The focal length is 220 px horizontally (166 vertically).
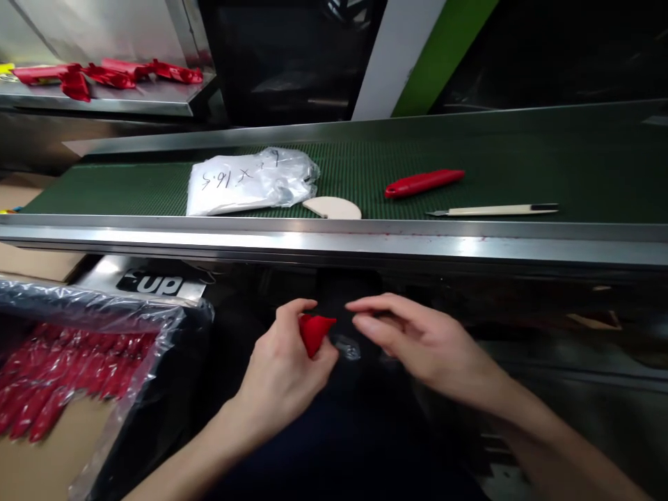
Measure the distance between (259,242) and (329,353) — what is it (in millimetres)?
205

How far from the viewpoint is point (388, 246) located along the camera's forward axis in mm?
321

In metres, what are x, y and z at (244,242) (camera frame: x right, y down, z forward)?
(-0.133, -0.016, 0.310)

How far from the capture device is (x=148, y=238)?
0.301 m

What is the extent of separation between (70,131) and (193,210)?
60.9 cm

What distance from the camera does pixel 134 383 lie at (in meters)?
0.257

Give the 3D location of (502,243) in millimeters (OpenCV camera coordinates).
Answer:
(201, -11, 326)

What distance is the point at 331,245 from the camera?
320 millimetres

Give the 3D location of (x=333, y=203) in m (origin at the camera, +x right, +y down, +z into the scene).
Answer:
(-0.002, -0.095, 0.346)

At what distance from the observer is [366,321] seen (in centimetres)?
19.7

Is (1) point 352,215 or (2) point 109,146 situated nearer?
(1) point 352,215

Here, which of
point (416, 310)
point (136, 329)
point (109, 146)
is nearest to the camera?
point (416, 310)

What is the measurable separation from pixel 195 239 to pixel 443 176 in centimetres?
40.0

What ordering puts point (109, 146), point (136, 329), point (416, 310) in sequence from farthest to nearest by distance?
1. point (109, 146)
2. point (136, 329)
3. point (416, 310)

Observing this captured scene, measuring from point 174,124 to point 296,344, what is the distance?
680 mm

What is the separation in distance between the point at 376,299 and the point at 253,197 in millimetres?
274

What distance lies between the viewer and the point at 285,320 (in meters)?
0.196

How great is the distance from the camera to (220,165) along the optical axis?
1.232 ft

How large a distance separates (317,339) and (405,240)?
20.3 centimetres

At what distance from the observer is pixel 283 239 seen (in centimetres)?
31.7

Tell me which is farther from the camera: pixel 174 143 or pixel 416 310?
pixel 174 143

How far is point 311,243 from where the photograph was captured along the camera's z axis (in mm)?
320
